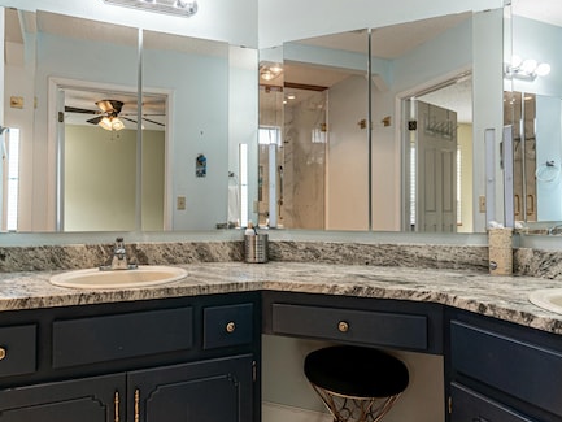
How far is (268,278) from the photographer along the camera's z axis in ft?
5.25

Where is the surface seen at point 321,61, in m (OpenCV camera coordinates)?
(0.21, -0.78, 2.11)

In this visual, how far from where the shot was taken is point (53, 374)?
1.24m

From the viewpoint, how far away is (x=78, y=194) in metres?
1.79

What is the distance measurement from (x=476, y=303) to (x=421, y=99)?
1.07m

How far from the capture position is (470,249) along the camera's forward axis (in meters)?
1.87

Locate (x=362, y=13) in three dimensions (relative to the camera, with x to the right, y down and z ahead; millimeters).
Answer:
(410, -999, 2054)

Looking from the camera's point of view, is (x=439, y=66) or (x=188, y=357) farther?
(x=439, y=66)

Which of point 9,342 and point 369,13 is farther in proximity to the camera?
point 369,13

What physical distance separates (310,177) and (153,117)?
853 mm

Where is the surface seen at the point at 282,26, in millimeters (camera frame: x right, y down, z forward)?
(4, -1003, 2186)

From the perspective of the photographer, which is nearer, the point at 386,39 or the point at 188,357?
the point at 188,357

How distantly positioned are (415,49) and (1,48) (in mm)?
1866

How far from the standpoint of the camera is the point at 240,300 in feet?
5.03

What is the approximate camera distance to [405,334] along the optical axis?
4.72 feet

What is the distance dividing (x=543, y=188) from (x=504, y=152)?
0.22 meters

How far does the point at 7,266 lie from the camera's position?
5.42 feet

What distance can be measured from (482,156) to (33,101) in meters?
2.01

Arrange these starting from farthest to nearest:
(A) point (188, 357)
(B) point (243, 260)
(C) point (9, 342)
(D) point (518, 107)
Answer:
(B) point (243, 260)
(D) point (518, 107)
(A) point (188, 357)
(C) point (9, 342)

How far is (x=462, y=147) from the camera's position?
188cm

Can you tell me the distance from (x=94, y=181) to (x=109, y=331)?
0.82 metres

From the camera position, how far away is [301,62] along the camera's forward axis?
214 centimetres

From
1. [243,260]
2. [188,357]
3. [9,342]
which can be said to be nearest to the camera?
[9,342]
